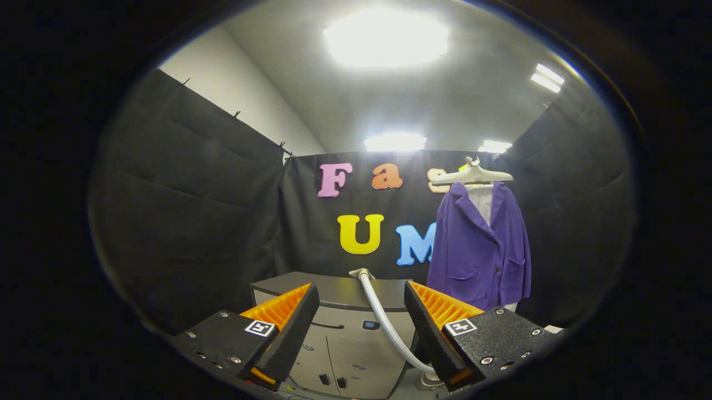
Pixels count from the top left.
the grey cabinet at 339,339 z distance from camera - 36 centimetres
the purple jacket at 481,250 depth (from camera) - 54 centimetres
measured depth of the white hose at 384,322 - 35 centimetres
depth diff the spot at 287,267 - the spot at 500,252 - 58 centimetres
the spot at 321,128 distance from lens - 239 centimetres
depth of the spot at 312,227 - 119 centimetres
